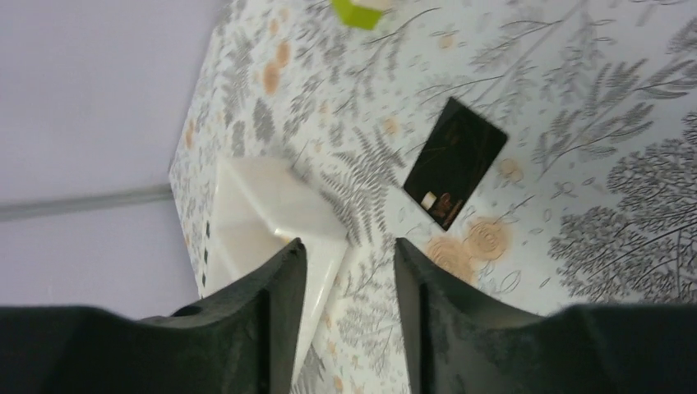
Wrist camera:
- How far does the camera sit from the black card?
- 24.5 cm
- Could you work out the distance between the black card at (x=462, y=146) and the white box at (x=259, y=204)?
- 18.8 cm
